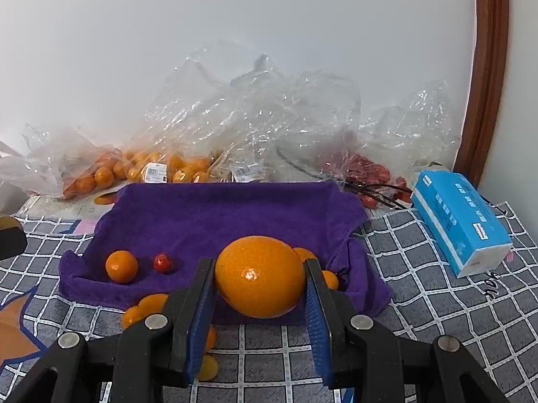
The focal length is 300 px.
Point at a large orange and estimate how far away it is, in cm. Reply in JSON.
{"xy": [259, 273], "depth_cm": 9.8}
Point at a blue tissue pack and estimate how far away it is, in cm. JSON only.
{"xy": [467, 230], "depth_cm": 28.7}
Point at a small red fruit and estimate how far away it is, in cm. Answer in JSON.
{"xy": [161, 262], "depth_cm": 33.0}
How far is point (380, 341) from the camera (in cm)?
6.5
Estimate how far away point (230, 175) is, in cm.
47.0
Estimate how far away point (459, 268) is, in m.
0.291
